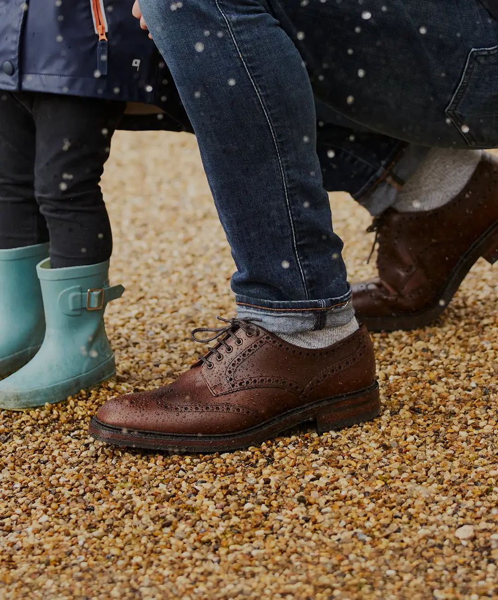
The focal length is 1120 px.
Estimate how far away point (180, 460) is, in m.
1.123
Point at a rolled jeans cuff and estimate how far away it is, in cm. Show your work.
Pixel: (296, 313)
Endpoints: (238, 313), (353, 313)
Apparent span = 353 - 238 = 115 px
Physical span ~ 11.6 cm
Distance = focal length * physical span / apparent span = 1120 * 11.6 / 115 = 113.0 cm
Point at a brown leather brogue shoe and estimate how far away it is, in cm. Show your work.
Pixel: (247, 393)
Endpoints: (89, 429), (374, 366)
Apparent span = sqrt((374 - 89)**2 + (429 - 366)**2) = 292 px
Physical span ~ 29.5 cm
Distance = focal length * physical span / apparent span = 1120 * 29.5 / 292 = 113.2 cm
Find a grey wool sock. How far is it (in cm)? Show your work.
Pixel: (437, 179)
Endpoints: (397, 210), (481, 150)
Apparent span = sqrt((481 - 397)**2 + (210 - 150)**2) = 103 px
Physical span ~ 12.8 cm
Distance = focal length * physical span / apparent span = 1120 * 12.8 / 103 = 139.2 cm
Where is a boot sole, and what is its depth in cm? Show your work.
Pixel: (256, 434)
Endpoints: (96, 438), (379, 407)
Apparent span = sqrt((379 - 96)**2 + (438 - 407)**2) = 285 px
Physical span ~ 28.9 cm
Distance = focal length * physical span / apparent span = 1120 * 28.9 / 285 = 113.6 cm
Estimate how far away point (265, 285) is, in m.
1.114
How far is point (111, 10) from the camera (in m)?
1.182
